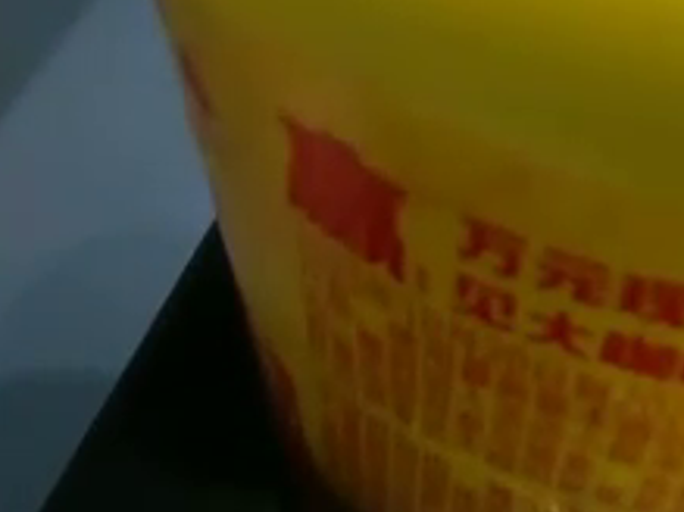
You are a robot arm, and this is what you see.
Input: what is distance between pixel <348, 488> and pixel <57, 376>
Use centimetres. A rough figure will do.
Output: 21 cm.
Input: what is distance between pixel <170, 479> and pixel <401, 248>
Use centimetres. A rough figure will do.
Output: 4 cm.
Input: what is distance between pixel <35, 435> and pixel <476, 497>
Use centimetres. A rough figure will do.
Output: 21 cm.
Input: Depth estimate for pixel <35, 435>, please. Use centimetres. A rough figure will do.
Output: 26 cm.
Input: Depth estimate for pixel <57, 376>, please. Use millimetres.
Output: 268 mm.
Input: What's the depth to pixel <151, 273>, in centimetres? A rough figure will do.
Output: 29 cm.
